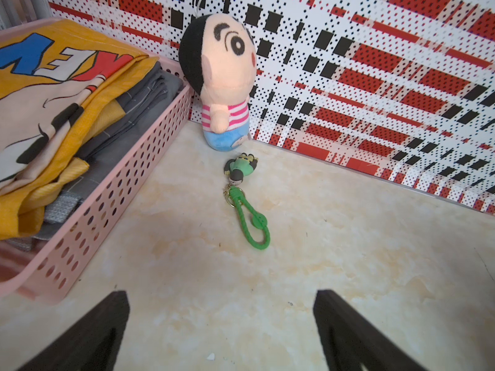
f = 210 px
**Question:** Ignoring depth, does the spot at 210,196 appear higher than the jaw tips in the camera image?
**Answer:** yes

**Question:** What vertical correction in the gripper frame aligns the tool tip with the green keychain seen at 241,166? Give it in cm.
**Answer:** down 3.6 centimeters

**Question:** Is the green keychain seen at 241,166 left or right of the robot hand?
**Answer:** right

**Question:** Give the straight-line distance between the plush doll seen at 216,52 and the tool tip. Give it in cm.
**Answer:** around 24.3 centimeters

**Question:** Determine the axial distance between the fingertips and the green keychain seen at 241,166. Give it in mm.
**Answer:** around 235 millimeters

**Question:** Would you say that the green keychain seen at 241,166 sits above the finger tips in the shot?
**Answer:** yes

